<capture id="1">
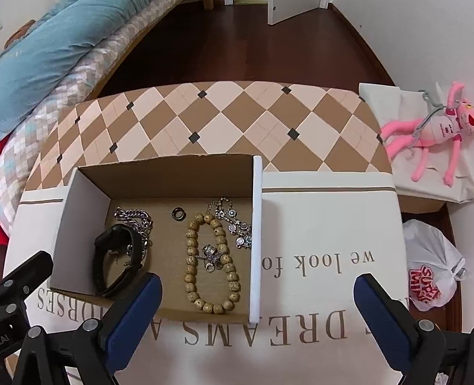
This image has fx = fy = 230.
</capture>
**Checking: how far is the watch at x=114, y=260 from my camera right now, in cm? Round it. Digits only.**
21

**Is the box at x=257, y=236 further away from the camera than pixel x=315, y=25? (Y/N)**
N

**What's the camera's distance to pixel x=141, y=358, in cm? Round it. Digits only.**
17

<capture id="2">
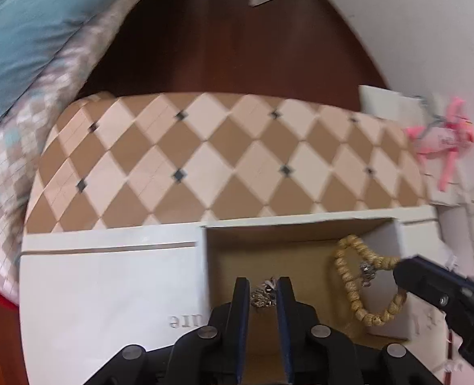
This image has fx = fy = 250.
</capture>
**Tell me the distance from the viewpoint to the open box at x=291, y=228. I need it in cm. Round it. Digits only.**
20

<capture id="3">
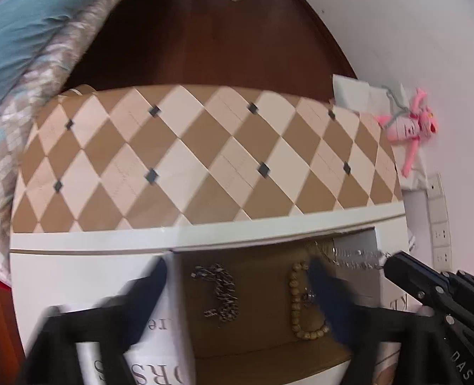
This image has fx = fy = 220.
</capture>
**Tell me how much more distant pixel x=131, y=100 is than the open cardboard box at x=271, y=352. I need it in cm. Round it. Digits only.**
5

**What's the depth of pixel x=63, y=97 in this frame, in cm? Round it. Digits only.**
22

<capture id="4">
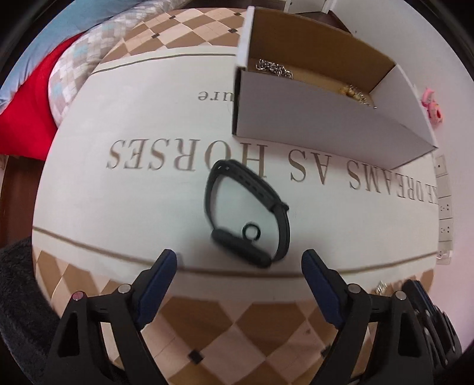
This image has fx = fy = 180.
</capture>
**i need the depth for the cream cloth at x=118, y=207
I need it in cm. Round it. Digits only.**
13

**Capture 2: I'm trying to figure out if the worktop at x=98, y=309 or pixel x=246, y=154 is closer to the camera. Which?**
worktop at x=98, y=309

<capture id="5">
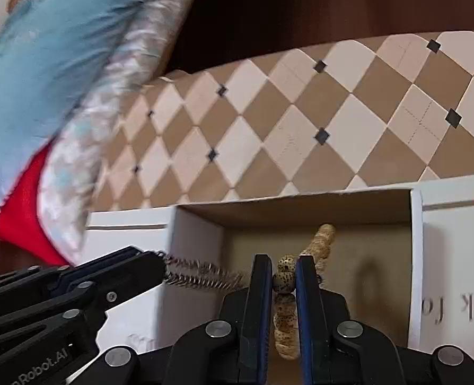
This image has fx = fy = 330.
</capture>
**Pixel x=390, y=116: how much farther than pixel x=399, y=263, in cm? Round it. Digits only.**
4

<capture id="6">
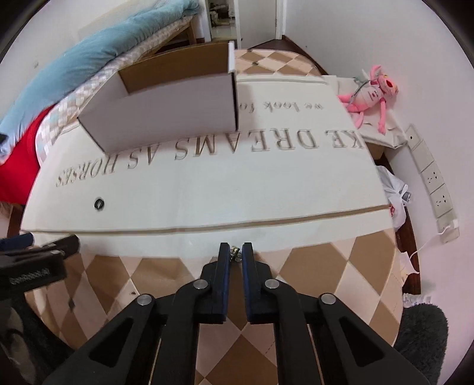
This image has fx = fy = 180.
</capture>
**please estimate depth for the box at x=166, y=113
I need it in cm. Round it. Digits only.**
15

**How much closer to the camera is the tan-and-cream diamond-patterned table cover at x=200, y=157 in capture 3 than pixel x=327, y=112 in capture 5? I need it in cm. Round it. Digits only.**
6

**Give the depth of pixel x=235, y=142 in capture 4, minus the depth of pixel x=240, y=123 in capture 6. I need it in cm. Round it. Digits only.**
-5

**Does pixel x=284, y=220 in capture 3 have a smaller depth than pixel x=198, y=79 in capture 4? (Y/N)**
N

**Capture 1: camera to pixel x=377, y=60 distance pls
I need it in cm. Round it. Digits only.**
97

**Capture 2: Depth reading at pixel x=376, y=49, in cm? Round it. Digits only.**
100

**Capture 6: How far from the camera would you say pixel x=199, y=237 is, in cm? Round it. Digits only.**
14

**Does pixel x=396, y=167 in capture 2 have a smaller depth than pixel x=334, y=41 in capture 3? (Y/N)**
Y

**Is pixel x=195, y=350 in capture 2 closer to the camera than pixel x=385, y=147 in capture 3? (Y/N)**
Y

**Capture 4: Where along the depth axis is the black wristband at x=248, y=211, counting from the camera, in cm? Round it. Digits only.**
13

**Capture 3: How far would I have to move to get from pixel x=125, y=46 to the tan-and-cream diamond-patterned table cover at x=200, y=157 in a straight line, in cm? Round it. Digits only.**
105

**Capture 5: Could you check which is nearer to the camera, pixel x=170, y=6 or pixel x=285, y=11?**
pixel x=170, y=6

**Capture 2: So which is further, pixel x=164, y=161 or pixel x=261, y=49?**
pixel x=261, y=49

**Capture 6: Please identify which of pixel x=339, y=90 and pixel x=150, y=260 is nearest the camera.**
pixel x=150, y=260

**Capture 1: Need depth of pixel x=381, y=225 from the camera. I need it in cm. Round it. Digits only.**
21

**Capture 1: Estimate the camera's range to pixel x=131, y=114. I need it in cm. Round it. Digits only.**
31

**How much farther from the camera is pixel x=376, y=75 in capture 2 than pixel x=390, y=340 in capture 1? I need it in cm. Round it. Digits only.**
97

